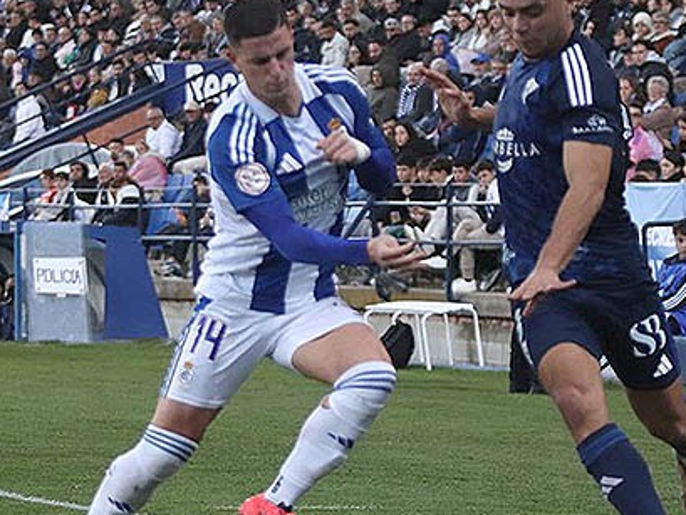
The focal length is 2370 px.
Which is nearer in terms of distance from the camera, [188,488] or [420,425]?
[188,488]

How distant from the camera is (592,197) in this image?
7434 mm

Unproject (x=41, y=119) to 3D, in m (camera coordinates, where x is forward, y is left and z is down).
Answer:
(35.45, 4.50, -2.05)

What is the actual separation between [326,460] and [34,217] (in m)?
22.3

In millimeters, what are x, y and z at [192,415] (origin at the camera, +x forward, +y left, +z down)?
(7620, 485, 507)

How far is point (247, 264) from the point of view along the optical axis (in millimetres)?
7687

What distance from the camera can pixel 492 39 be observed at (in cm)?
2680

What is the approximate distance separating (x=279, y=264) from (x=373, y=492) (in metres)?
3.74

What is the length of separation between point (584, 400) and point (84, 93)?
92.5ft

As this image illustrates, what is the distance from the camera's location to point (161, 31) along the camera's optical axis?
35.5m

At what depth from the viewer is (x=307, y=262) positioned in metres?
7.41

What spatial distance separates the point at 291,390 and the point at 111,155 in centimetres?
1217

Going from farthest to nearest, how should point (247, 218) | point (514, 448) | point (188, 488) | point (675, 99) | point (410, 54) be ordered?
point (410, 54) > point (675, 99) > point (514, 448) > point (188, 488) > point (247, 218)

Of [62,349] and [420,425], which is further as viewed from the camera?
[62,349]

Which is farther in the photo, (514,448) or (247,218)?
(514,448)

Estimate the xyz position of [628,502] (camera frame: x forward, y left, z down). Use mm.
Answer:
(7463, -900, 773)

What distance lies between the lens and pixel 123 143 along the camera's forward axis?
32.3m

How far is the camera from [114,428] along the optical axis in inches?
590

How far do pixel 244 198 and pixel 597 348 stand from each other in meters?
1.27

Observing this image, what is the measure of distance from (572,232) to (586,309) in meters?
0.45

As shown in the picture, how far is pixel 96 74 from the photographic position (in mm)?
35127

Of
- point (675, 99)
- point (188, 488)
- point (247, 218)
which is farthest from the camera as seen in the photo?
point (675, 99)

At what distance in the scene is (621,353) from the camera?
7884mm
